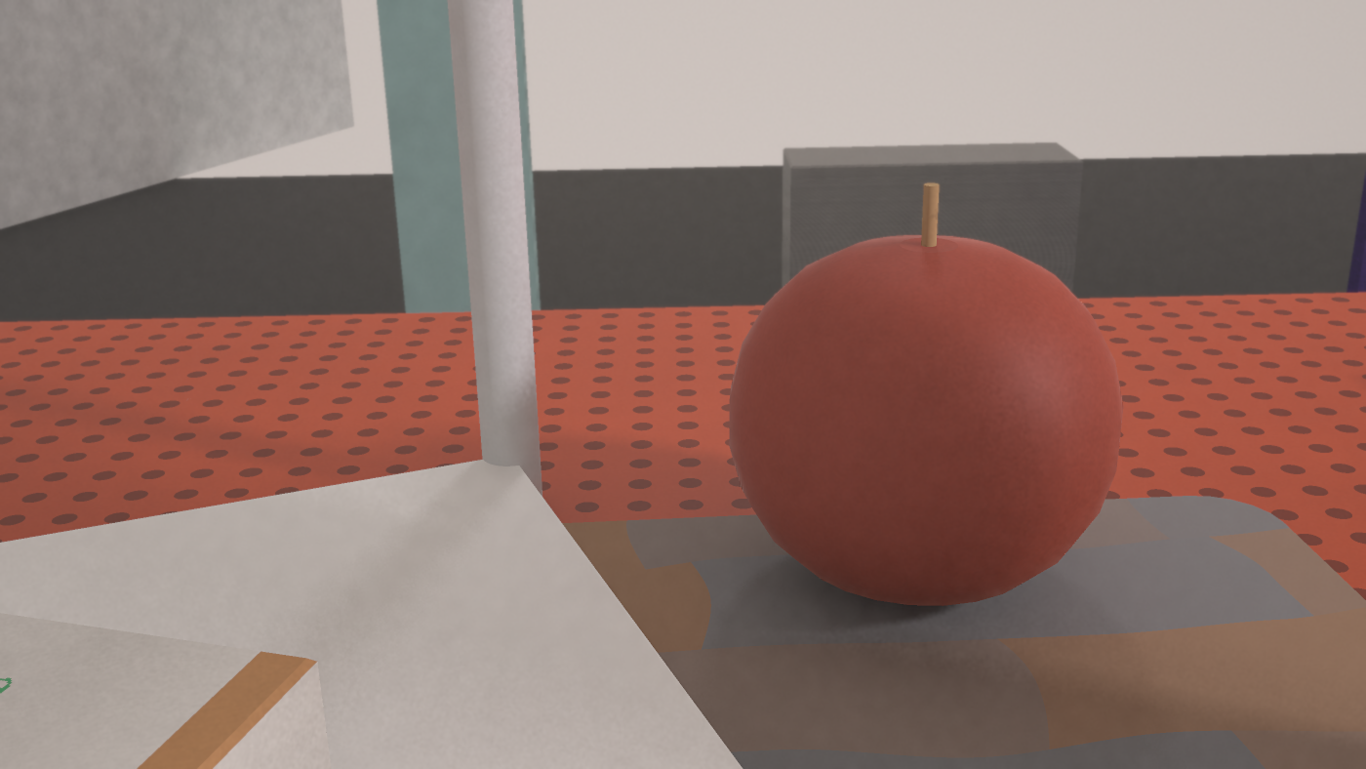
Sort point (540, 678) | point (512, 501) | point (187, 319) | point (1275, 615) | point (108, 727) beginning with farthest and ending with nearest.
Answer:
point (187, 319)
point (512, 501)
point (1275, 615)
point (540, 678)
point (108, 727)

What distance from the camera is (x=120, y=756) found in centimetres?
14.2

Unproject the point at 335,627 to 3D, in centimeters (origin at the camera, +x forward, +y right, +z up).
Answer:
(21.8, -5.5, -3.8)

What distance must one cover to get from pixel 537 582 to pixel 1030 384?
0.284ft

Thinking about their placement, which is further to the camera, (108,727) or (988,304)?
(988,304)

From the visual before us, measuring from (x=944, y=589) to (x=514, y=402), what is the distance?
9.5cm

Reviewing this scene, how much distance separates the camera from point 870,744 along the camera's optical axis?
203 millimetres

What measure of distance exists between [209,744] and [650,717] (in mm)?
67

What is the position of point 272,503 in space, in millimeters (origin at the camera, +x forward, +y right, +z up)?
(262, -78, -22)

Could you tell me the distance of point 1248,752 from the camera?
0.655 ft

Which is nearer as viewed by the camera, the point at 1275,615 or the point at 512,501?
the point at 1275,615

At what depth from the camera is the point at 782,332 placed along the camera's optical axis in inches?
8.82

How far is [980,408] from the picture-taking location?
0.207 metres

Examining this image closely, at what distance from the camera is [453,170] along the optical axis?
2.117 meters

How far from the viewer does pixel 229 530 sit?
0.824ft

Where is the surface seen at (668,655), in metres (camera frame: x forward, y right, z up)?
(0.227, -0.002, -0.045)

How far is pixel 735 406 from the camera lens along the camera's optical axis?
0.766 ft

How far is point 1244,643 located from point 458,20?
0.172 metres

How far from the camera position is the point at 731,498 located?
28.5cm

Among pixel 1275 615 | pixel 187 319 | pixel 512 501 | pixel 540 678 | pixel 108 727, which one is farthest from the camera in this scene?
pixel 187 319

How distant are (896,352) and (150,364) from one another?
23.6 centimetres

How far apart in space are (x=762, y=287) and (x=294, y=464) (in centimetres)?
302.5
